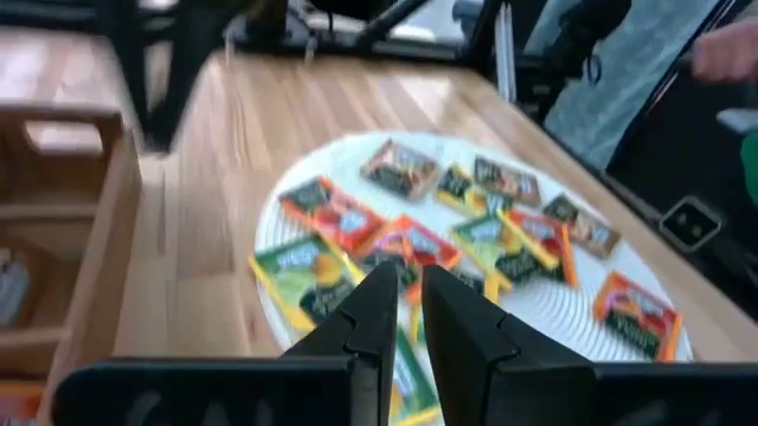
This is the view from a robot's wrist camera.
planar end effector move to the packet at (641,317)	right 21.0 centimetres and down 13.6 centimetres
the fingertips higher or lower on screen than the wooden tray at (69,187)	lower
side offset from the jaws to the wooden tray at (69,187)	left 23.0 centimetres
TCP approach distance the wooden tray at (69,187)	16.0 centimetres
